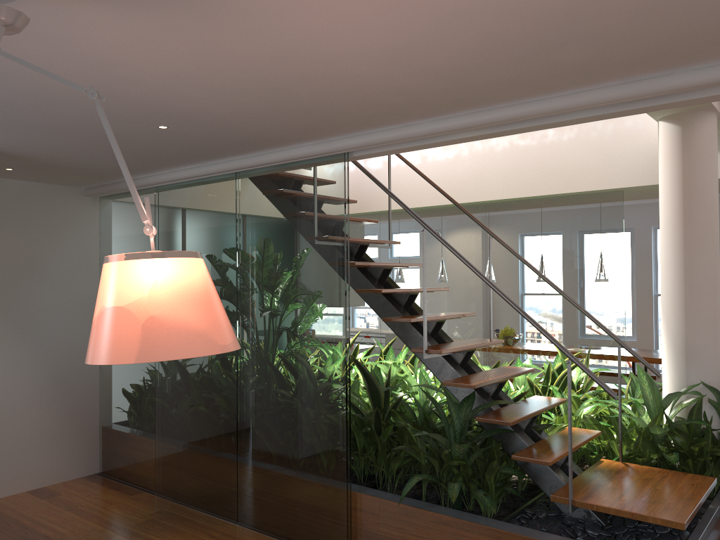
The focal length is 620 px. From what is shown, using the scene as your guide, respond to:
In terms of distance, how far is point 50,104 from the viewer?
272cm

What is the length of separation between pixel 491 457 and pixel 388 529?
678mm

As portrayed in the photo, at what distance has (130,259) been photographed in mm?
1385

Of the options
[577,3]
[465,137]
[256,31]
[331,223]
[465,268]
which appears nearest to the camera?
[577,3]

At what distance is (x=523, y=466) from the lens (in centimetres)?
334

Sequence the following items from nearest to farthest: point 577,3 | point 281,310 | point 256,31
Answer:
point 577,3
point 256,31
point 281,310

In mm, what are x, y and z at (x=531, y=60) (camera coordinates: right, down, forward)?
(613, -748, 2223)

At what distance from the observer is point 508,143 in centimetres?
538

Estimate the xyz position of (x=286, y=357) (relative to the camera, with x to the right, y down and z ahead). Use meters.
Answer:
(-0.44, 0.53, 3.76)

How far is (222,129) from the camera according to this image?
320 cm

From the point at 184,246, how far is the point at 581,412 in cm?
291

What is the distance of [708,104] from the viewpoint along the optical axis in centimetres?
362

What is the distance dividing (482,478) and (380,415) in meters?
0.76

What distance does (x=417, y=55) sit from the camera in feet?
7.13

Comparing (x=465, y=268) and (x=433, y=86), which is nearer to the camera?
(x=433, y=86)

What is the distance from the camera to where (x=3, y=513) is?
13.9 ft

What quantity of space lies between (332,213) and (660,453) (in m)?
2.31

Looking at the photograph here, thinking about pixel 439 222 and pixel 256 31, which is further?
pixel 439 222

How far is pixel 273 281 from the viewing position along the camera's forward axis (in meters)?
3.84

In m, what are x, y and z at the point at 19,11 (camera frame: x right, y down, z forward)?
(-0.88, -0.67, 1.62)

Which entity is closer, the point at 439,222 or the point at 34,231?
the point at 34,231

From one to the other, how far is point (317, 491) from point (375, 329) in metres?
2.95

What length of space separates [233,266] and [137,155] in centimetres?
90
